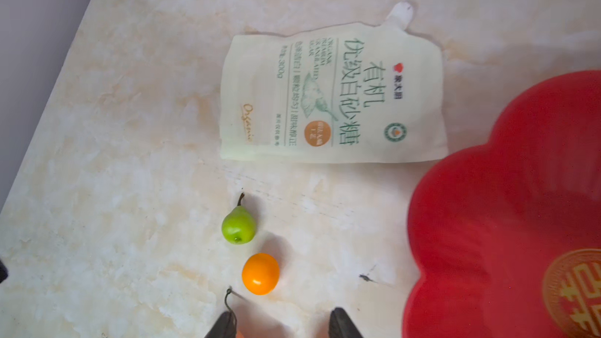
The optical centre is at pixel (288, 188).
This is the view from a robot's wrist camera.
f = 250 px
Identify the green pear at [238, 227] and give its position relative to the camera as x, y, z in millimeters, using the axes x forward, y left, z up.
[227, 40, -39]
